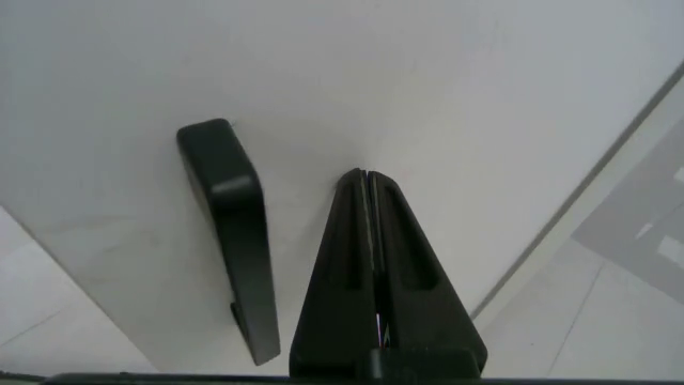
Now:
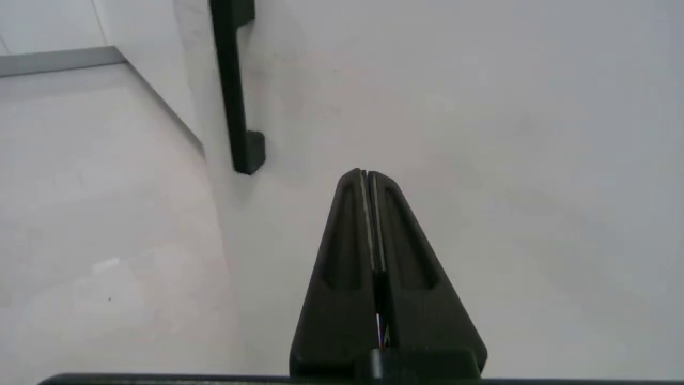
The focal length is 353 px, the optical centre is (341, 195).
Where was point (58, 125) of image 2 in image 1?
out of view
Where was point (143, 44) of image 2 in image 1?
out of view
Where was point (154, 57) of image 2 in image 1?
out of view
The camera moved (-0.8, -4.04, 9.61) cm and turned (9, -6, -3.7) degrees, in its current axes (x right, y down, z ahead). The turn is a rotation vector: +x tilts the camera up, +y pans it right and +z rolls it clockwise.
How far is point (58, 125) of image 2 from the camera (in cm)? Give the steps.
Same point in image 1: out of view, so can't triangulate
Depth ≈ 147.1 cm
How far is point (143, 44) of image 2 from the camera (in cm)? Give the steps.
Same point in image 1: out of view, so can't triangulate
Depth ≈ 129.9 cm
